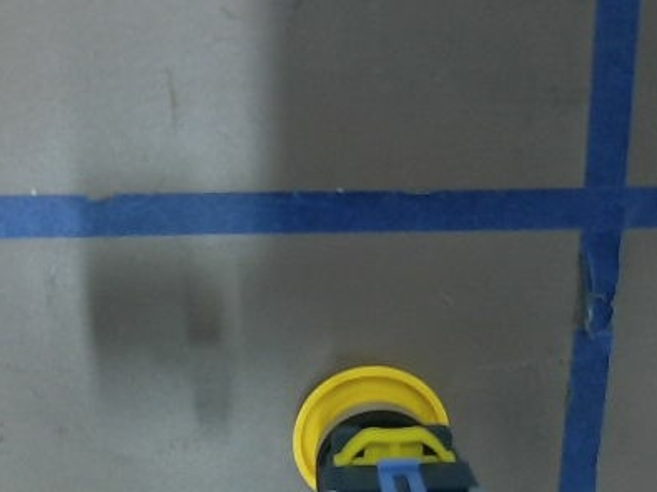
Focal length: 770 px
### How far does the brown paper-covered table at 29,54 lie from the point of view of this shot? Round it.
~7 in.

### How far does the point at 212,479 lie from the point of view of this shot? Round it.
~8 in.

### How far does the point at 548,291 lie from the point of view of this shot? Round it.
~8 in.

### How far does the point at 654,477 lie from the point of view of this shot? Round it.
~8 in.

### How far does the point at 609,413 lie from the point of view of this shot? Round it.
~8 in.

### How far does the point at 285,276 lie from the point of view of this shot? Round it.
~7 in.

